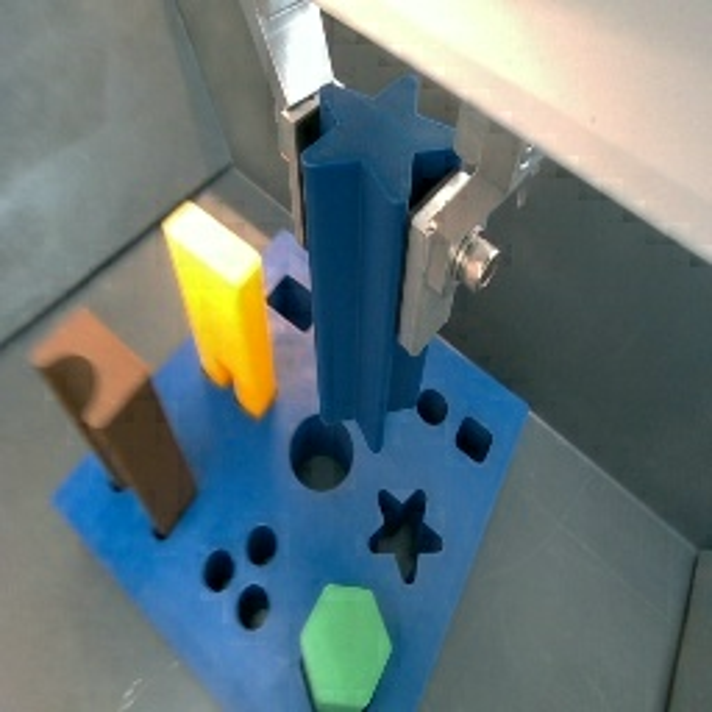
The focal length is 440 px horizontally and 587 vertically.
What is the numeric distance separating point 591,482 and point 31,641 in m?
0.407

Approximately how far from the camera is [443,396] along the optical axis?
31.3cm

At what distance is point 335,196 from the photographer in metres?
0.120

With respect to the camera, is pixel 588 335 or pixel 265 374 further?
pixel 588 335

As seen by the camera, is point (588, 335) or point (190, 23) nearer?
point (588, 335)

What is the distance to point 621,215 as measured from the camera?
270 mm

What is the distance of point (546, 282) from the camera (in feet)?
1.047

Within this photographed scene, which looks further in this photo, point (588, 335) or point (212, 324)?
point (588, 335)

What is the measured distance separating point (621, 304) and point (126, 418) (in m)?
0.304

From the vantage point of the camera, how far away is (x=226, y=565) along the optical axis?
269mm

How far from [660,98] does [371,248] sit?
0.074 metres

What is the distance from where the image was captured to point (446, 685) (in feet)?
0.909

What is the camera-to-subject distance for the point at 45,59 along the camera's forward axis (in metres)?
0.387

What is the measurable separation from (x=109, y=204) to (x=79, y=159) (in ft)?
0.124

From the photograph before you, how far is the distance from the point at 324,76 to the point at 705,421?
1.007ft

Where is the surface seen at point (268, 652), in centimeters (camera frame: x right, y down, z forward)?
(-4.3, 12.1, 23.5)

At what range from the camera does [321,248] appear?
0.420ft

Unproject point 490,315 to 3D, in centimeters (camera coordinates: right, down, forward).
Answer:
(11.9, -2.5, 36.2)

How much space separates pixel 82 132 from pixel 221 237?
0.276 meters

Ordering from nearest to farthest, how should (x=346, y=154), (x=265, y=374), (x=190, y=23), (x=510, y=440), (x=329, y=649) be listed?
1. (x=346, y=154)
2. (x=329, y=649)
3. (x=265, y=374)
4. (x=510, y=440)
5. (x=190, y=23)

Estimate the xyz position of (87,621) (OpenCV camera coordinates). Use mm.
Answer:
(-170, 130, 280)

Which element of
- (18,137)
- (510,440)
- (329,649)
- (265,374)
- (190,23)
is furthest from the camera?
(190,23)

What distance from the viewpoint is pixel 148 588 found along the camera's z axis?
24.5cm
